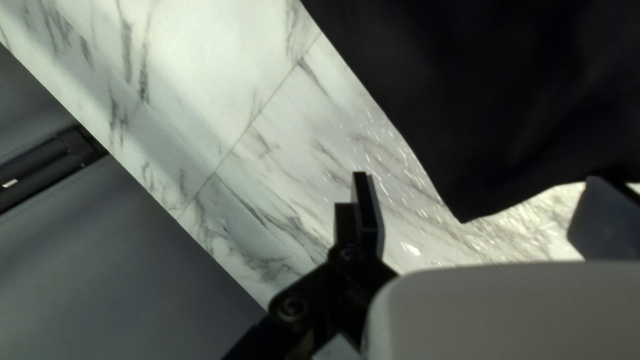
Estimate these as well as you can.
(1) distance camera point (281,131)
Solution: approx. 27 cm
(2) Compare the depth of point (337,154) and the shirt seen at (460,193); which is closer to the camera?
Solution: the shirt seen at (460,193)
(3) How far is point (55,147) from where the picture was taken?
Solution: approx. 45 cm
